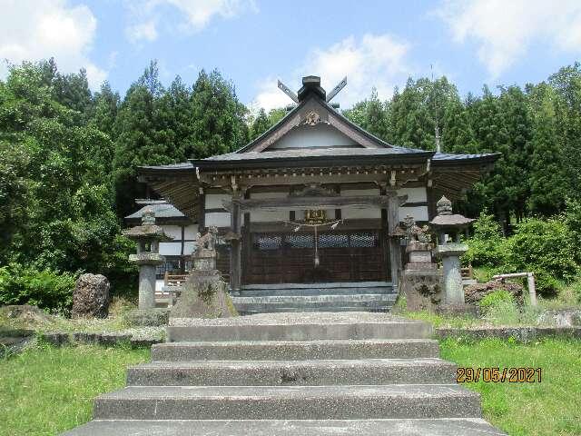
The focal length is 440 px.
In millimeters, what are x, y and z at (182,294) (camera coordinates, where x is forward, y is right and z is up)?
(8289, -2050, -1461)

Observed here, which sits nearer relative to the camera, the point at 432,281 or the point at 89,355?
the point at 89,355

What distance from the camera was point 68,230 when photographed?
19312 millimetres

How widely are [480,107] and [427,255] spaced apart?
2532 centimetres

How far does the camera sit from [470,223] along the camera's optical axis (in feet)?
28.9

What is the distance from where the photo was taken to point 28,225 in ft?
27.5

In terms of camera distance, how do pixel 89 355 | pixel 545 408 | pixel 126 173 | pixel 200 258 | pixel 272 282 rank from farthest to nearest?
pixel 126 173 → pixel 272 282 → pixel 200 258 → pixel 89 355 → pixel 545 408

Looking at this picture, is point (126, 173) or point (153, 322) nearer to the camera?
point (153, 322)

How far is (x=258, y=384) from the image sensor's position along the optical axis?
481 centimetres

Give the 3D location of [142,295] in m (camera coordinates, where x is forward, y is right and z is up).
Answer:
(8.65, -2.93, -1.54)

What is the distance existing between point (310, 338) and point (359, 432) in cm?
247

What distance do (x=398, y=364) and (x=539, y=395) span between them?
158 centimetres

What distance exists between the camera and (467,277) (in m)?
15.1

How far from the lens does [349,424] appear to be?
3.91 m

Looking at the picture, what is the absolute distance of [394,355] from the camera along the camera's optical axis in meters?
5.39

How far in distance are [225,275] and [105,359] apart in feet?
24.2

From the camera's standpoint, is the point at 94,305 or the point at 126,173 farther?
the point at 126,173

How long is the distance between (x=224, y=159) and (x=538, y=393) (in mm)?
9384

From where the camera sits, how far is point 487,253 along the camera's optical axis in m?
22.5

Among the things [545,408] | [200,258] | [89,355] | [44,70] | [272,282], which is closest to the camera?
[545,408]

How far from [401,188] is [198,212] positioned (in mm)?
6884

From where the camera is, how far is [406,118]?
3291cm

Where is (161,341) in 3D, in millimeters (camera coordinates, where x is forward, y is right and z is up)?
(6883, -2046, -1946)
